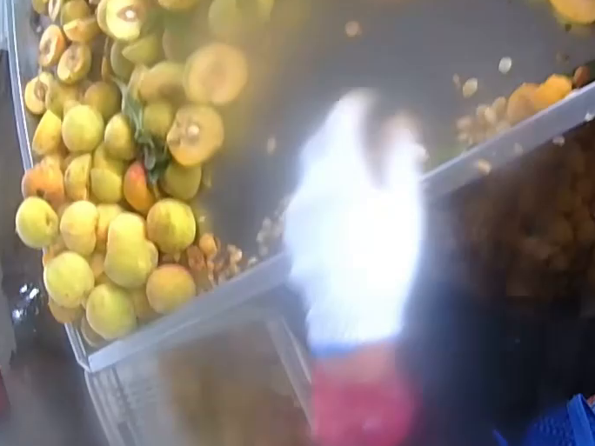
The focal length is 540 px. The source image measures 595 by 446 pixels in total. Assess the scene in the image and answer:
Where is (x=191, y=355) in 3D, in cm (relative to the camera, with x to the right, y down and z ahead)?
(-22.8, 27.4, 107.8)

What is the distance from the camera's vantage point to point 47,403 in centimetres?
171.8

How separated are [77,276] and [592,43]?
594 mm

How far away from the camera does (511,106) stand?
1.304 ft

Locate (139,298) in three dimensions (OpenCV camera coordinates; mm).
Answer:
(-193, 92, 625)

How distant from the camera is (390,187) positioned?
0.32 meters

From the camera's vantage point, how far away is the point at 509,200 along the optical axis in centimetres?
59.3

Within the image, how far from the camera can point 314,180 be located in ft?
1.09

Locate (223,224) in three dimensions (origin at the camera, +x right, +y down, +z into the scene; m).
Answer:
(-0.081, 0.002, 0.579)

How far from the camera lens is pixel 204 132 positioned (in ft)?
1.83

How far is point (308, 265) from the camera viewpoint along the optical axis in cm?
33.4

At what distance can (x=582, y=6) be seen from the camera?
353 millimetres

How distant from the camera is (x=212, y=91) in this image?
1.786 ft
